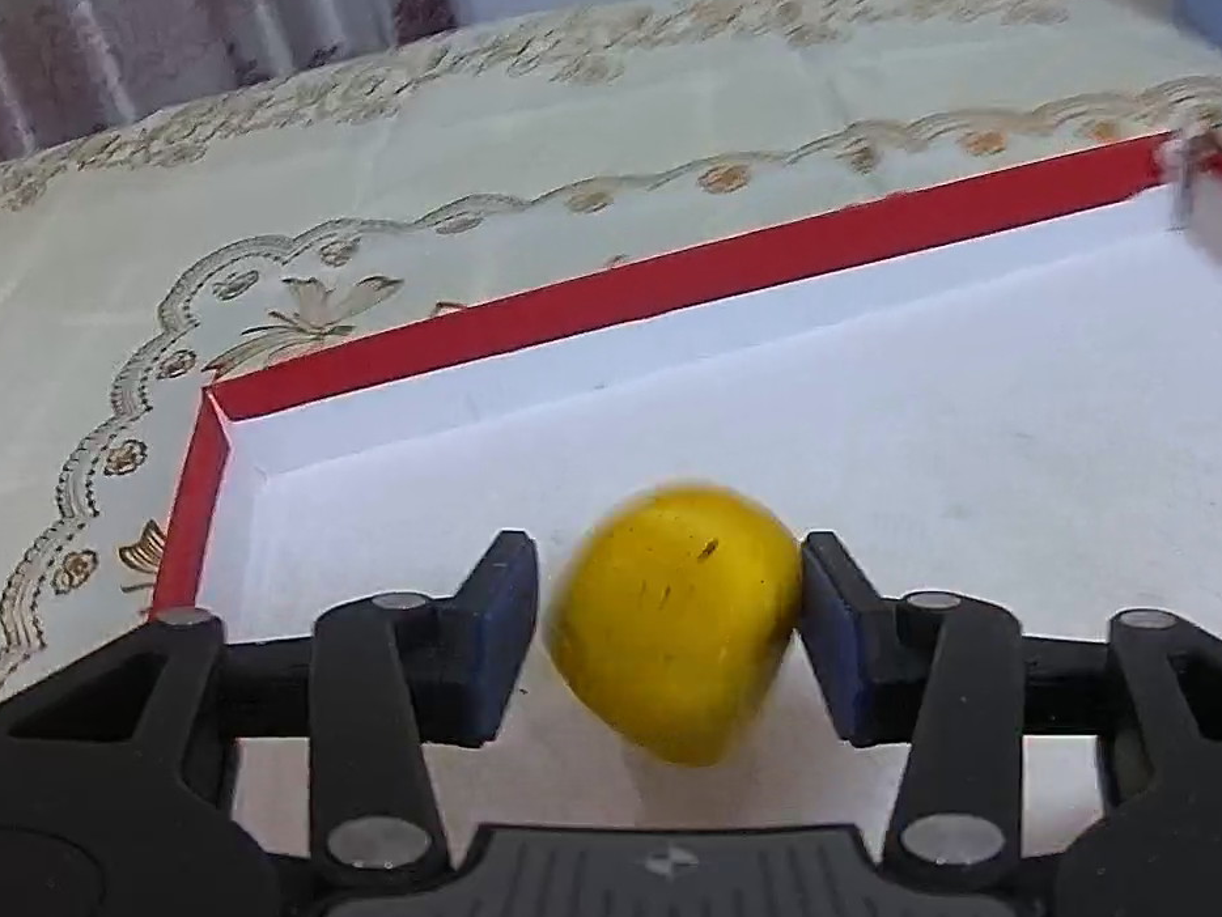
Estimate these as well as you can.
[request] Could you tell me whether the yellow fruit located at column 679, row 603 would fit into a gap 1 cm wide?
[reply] no
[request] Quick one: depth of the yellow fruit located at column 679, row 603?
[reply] It's 13 cm away.
